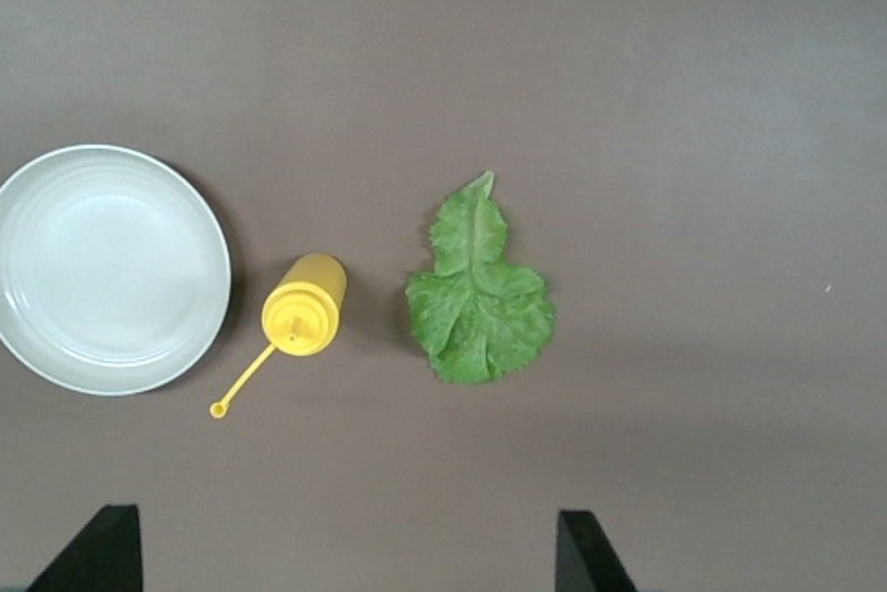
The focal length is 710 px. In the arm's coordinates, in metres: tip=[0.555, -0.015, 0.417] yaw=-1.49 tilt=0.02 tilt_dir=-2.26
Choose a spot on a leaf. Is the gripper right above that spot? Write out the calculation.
Leaf: pixel (481, 310)
Spot straight below the gripper: (378, 276)
Error right in the picture ≈ 0.082 m
Error up in the picture ≈ -0.026 m
Picture right, in the arm's axes = (cos(yaw), sin(yaw)) = (cos(-1.49), sin(-1.49)) = (0.081, -0.997)
Picture up, in the arm's axes = (-sin(yaw), cos(yaw)) = (0.997, 0.081)
Move = error right × picture right + error up × picture up = 0.082 × (0.081, -0.997) + (-0.026) × (0.997, 0.081) = (-0.019, -0.084) m
Goal = tip + move = (0.555, -0.015) + (-0.019, -0.084) = (0.536, -0.099) m
Distance to move = √((-0.019)² + (-0.084)²) = 0.086 m
Lined up (within 0.02 m)? 0.086 ≥ 0.02, so no
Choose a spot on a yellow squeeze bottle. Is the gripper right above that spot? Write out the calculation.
Yellow squeeze bottle: pixel (301, 310)
Spot straight below the gripper: (378, 276)
Error right in the picture ≈ -0.045 m
Error up in the picture ≈ 0.001 m
Picture right, in the arm's axes = (cos(yaw), sin(yaw)) = (cos(-1.49), sin(-1.49)) = (0.081, -0.997)
Picture up, in the arm's axes = (-sin(yaw), cos(yaw)) = (0.997, 0.081)
Move = error right × picture right + error up × picture up = -0.045 × (0.081, -0.997) + 0.001 × (0.997, 0.081) = (-0.003, 0.045) m
Goal = tip + move = (0.555, -0.015) + (-0.003, 0.045) = (0.552, 0.030) m
Distance to move = √((-0.003)² + 0.045²) = 0.045 m
Lined up (within 0.02 m)? 0.045 ≥ 0.02, so no
